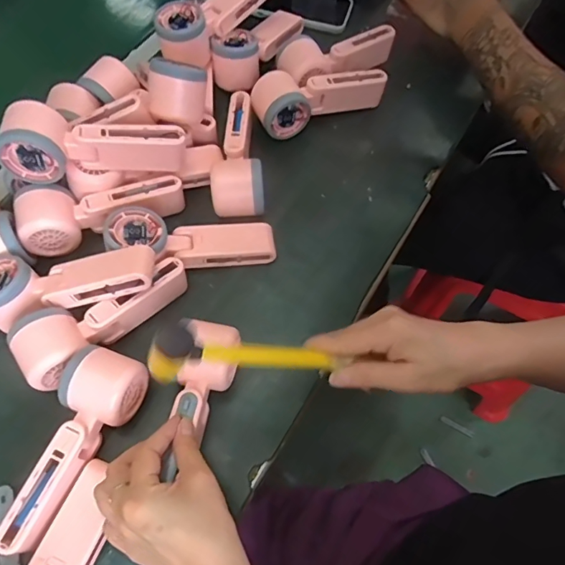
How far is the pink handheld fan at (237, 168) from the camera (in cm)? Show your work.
Endpoints: (233, 93), (243, 216)
True size: about 14.2 cm
Size in the image = sqrt((243 - 233)^2 + (216 - 93)^2) = 123 px
Focal length: about 460 px
Distance from the camera = focal length * true size / size in the image = 460 * 14.2 / 123 = 53.1 cm
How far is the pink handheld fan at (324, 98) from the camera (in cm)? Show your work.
Endpoints: (250, 99), (381, 98)
True size: about 16.3 cm
Size in the image = sqrt((381 - 250)^2 + (99 - 98)^2) = 131 px
Distance from the camera = focal length * true size / size in the image = 460 * 16.3 / 131 = 57.2 cm
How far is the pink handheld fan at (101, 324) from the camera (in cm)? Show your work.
Endpoints: (23, 376), (178, 259)
True size: about 18.3 cm
Size in the image = sqrt((178 - 23)^2 + (376 - 259)^2) = 194 px
Distance from the camera = focal length * true size / size in the image = 460 * 18.3 / 194 = 43.4 cm
